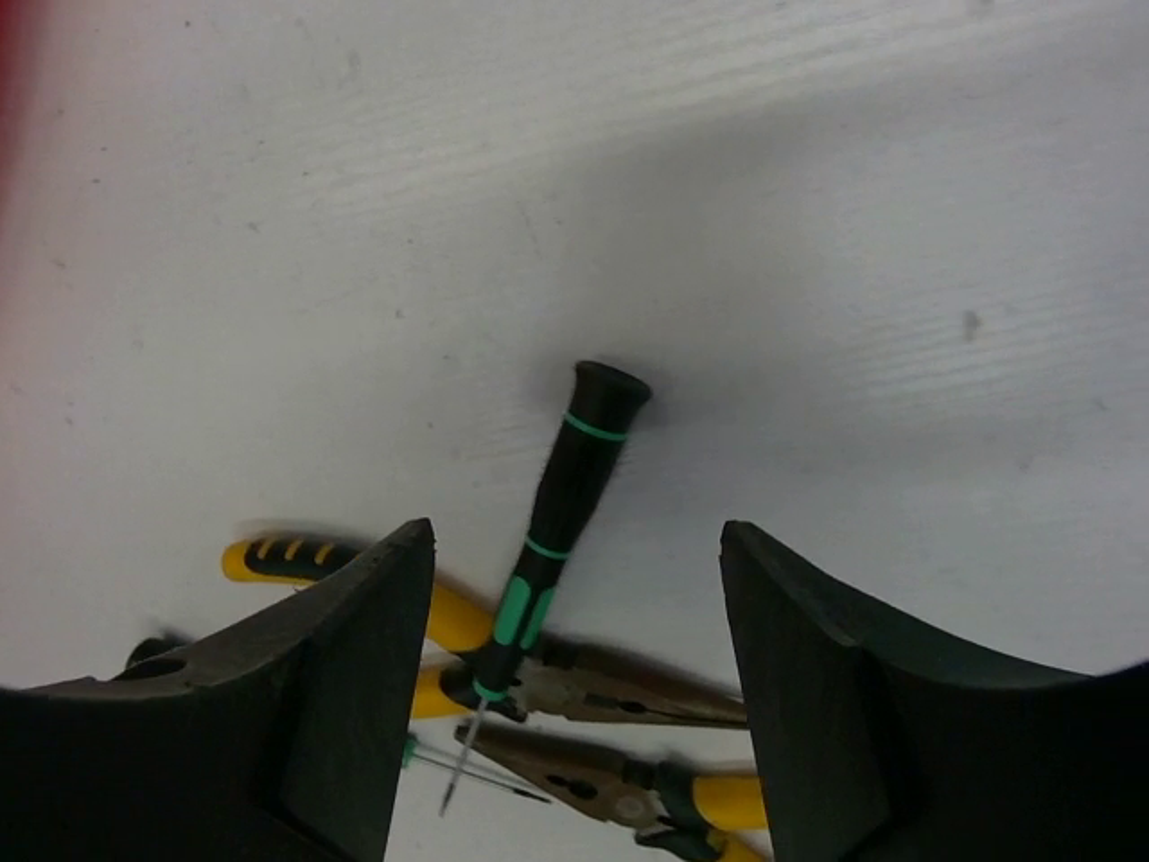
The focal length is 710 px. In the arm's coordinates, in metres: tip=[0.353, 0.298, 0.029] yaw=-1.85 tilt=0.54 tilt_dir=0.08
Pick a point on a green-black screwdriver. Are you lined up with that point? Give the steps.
Green-black screwdriver: pixel (557, 512)
Going straight down, the gripper lands at: (600, 489)
Offset right in the image: about -0.011 m
Offset up in the image: about -0.006 m
Image right, in the arm's axes = (cos(yaw), sin(yaw)) = (cos(-1.85), sin(-1.85)) = (-0.276, -0.961)
Image up, in the arm's axes = (-sin(yaw), cos(yaw)) = (0.961, -0.276)
Move = offset right * image right + offset up * image up = -0.011 * (-0.276, -0.961) + (-0.006) * (0.961, -0.276) = (-0.003, 0.012) m
Goal = tip + move = (0.353, 0.298) + (-0.003, 0.012) = (0.350, 0.310) m
Distance to move = sqrt((-0.003)^2 + 0.012^2) = 0.012 m
Lined up (within 0.02 m)? 0.012 < 0.02, so yes
